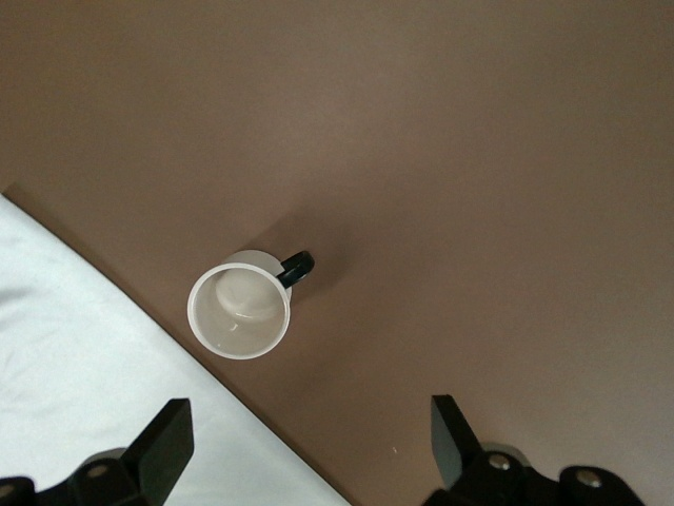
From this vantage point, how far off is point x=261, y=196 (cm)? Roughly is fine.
44 centimeters
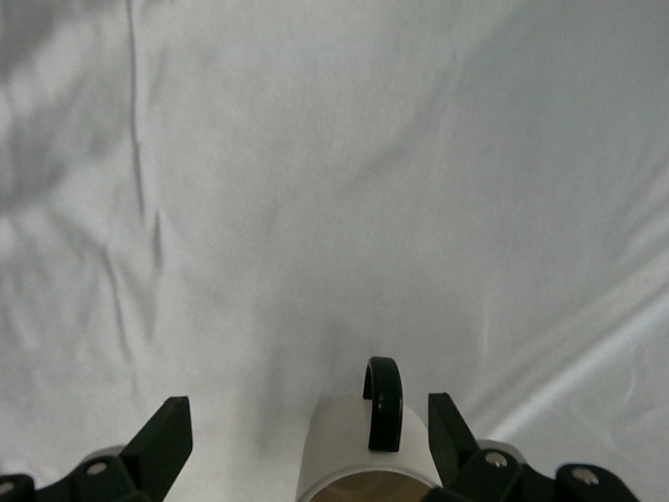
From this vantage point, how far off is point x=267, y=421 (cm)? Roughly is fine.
28 centimeters
